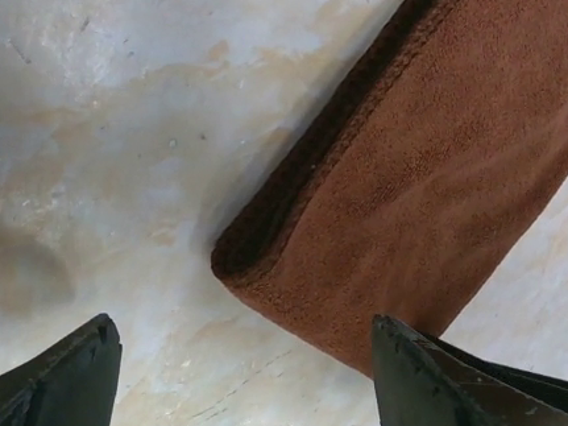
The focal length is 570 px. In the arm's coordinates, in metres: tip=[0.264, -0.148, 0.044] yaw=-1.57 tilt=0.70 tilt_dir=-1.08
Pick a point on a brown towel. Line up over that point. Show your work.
Brown towel: pixel (380, 226)
Spot straight below the gripper: (173, 267)
Offset right in the picture ≈ 0.084 m
Offset up in the picture ≈ -0.010 m, after correcting for the viewing angle (in raw pixels, the point is above the landing spot)
Picture right, in the arm's axes = (cos(yaw), sin(yaw)) = (cos(-1.57), sin(-1.57)) = (0.001, -1.000)
Picture up, in the arm's axes = (-sin(yaw), cos(yaw)) = (1.000, 0.001)
Move = offset right × picture right + offset up × picture up = 0.084 × (0.001, -1.000) + (-0.010) × (1.000, 0.001) = (-0.010, -0.084) m
Target = tip + move = (0.264, -0.148) + (-0.010, -0.084) = (0.254, -0.232) m
Distance to move = √((-0.010)² + (-0.084)²) = 0.085 m
Already lined up (within 0.02 m)? 0.085 ≥ 0.02, so no
